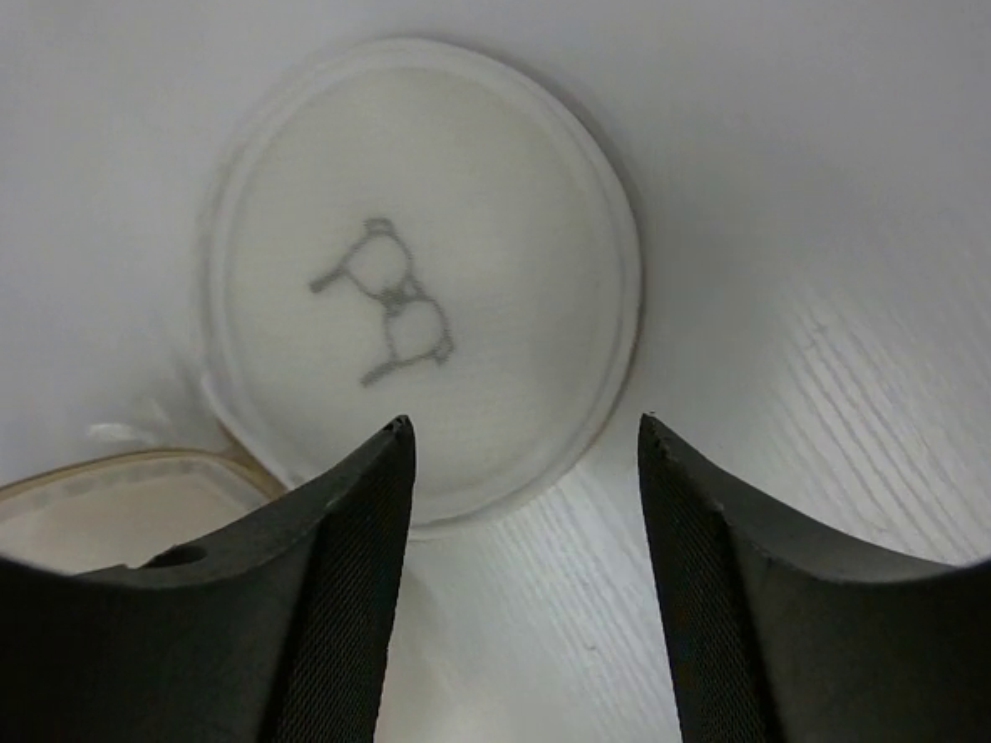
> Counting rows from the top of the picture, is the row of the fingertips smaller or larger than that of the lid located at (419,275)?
Larger
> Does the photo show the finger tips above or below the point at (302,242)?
Below
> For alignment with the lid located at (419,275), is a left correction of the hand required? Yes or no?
Yes
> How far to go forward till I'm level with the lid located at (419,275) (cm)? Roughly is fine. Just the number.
8
